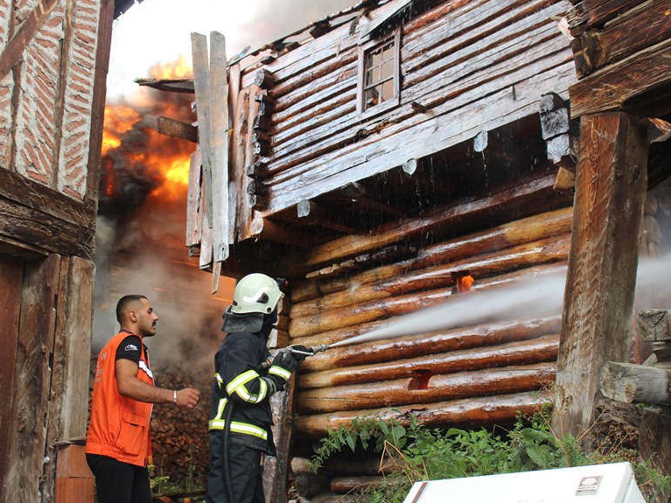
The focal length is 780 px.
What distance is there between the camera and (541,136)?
891cm

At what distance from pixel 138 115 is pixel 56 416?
12.6 m

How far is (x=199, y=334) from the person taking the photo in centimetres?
1834

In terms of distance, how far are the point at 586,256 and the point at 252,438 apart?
2.63m

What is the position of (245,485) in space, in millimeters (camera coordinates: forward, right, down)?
(5461, -633, 1645)

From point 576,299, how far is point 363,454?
661 cm

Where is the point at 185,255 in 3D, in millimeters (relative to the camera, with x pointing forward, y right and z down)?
(18956, -3670, 108)

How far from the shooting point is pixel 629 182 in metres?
4.82

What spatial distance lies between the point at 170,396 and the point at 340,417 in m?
5.31

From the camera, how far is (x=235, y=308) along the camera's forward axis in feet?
20.0

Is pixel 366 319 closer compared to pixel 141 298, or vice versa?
pixel 141 298

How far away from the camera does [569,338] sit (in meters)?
4.77

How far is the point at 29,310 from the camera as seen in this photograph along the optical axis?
6396mm

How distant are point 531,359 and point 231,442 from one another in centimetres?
438

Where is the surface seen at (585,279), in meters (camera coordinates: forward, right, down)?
(4.75, 1.51, 0.17)

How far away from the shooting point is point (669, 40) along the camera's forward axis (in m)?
4.62

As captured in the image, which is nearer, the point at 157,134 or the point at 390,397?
the point at 390,397

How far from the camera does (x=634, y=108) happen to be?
4.84 metres

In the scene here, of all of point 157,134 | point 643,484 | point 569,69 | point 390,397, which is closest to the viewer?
point 643,484

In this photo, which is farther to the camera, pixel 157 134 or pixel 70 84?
pixel 157 134

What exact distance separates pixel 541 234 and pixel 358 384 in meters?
3.36

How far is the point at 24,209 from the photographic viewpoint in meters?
6.20

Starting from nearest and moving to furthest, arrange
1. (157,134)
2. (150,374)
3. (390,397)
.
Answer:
(150,374) < (390,397) < (157,134)
